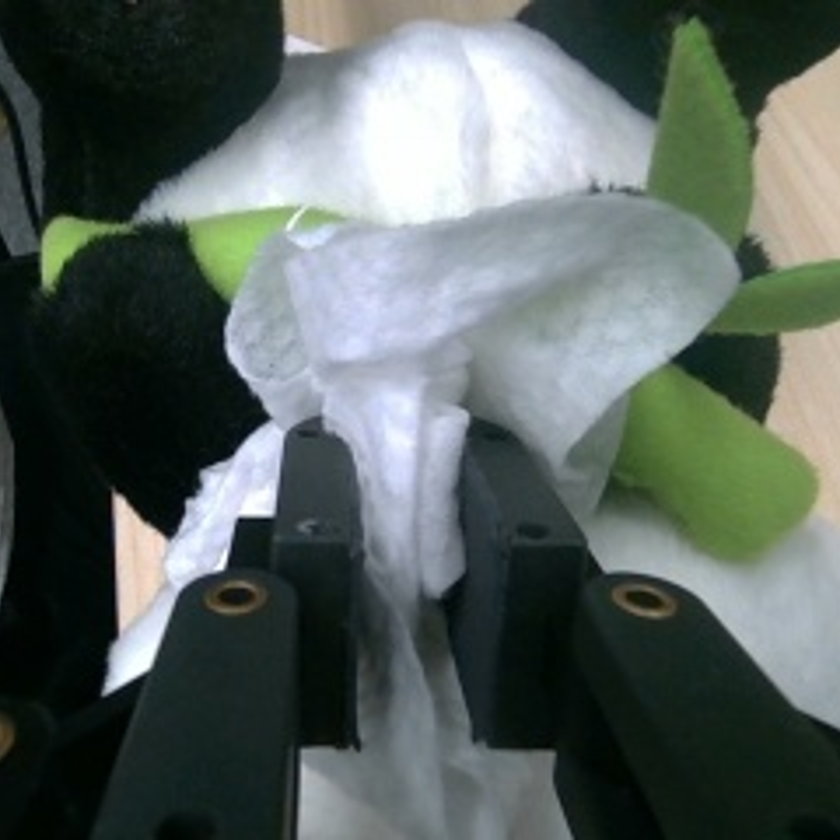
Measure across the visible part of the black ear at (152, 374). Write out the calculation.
Real size ≈ 4.4 cm
Edge pixels: (84, 250), (204, 468)
Size in pixels = sqrt((204 - 84)^2 + (468 - 250)^2) = 249 px
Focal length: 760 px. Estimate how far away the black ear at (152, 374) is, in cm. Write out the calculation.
Depth = focal length * real size / size in pixels = 760 * 4.4 / 249 = 13.4 cm
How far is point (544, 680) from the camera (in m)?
0.075
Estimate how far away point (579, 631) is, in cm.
6.7
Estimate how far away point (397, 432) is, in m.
0.092
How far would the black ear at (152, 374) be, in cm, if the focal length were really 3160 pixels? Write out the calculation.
Depth = focal length * real size / size in pixels = 3160 * 4.4 / 249 = 55.8 cm
